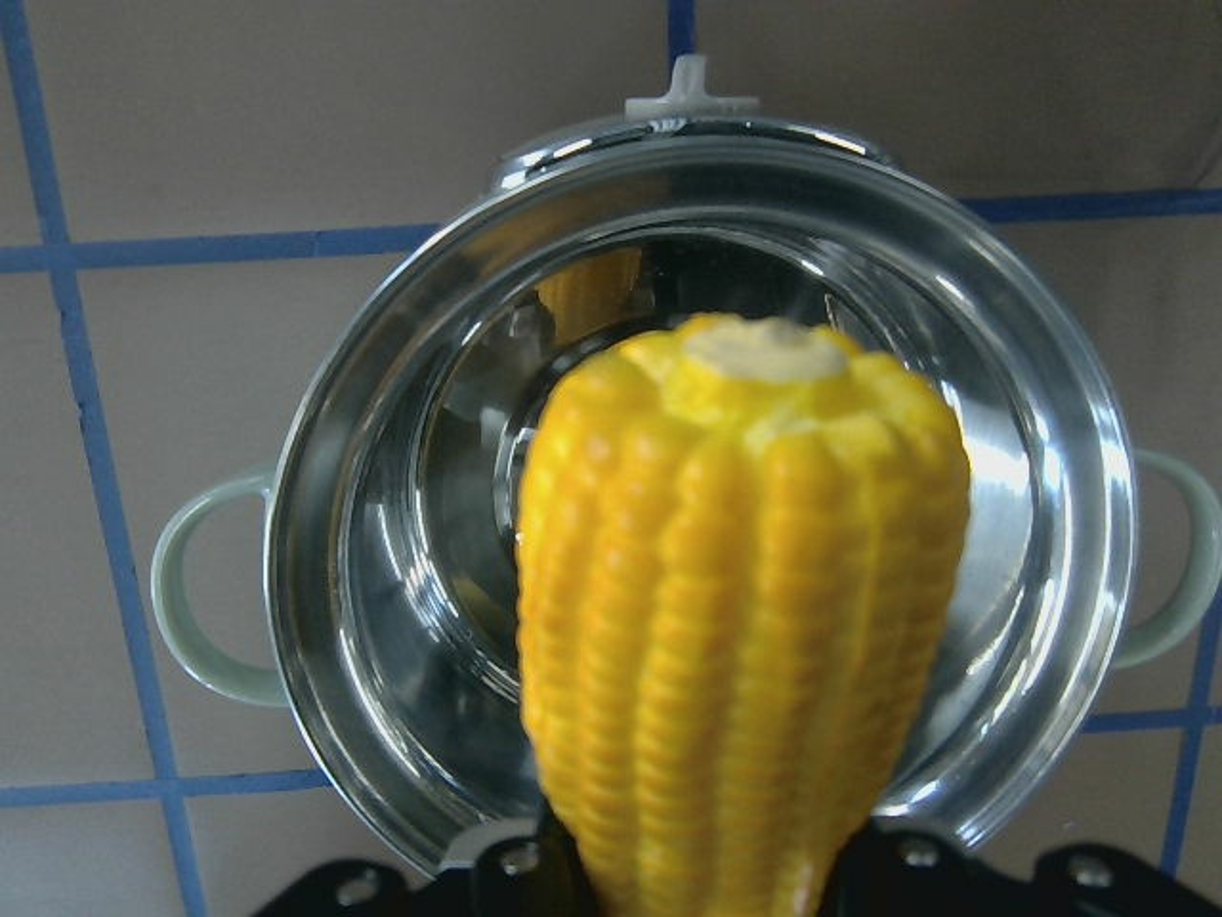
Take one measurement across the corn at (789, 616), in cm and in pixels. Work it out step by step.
Real span ≈ 4.7 cm
Edge pixels: (520, 616), (944, 616)
Apparent span = 944 − 520 = 424 px
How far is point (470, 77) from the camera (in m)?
0.328
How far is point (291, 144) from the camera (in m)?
0.331
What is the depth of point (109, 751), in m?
0.400
